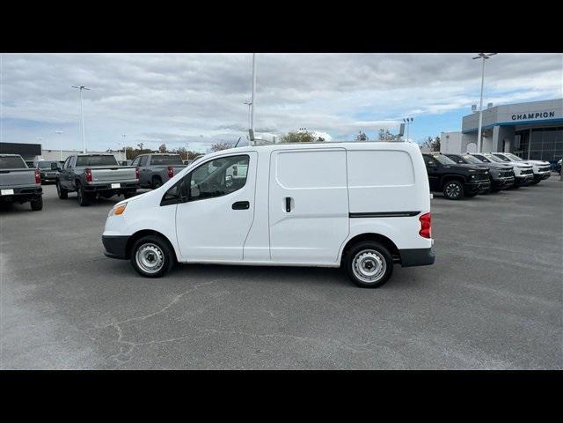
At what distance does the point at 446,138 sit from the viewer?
184ft

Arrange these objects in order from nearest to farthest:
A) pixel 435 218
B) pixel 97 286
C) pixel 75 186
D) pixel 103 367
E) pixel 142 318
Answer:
pixel 103 367 < pixel 142 318 < pixel 97 286 < pixel 435 218 < pixel 75 186

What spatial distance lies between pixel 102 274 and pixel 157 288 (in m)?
1.28

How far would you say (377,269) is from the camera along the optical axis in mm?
5133

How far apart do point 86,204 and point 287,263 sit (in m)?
11.2

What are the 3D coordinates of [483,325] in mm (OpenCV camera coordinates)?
(2141, 1208, 4000)

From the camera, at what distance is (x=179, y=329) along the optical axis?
3930 mm

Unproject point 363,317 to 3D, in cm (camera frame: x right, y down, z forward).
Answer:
(92, 118, 421)

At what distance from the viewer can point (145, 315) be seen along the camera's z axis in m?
4.29

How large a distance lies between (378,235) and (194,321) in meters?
2.63

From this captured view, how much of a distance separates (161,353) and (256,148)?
9.89 ft

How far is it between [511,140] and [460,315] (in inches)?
1900

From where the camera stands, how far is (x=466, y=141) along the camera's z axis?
51125mm

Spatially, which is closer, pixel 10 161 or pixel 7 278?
pixel 7 278

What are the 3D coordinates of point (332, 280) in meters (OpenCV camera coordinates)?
(0.74, 1.00, 5.44)

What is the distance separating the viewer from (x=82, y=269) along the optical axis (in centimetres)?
616

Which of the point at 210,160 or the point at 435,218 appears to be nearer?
the point at 210,160

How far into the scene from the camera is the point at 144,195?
5711 millimetres

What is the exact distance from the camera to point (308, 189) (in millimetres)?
5148

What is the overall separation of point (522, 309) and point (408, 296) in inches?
50.1

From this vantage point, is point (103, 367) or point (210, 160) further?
point (210, 160)

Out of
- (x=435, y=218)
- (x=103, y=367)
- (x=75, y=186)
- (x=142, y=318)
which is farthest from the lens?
(x=75, y=186)

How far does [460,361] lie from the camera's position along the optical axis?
129 inches
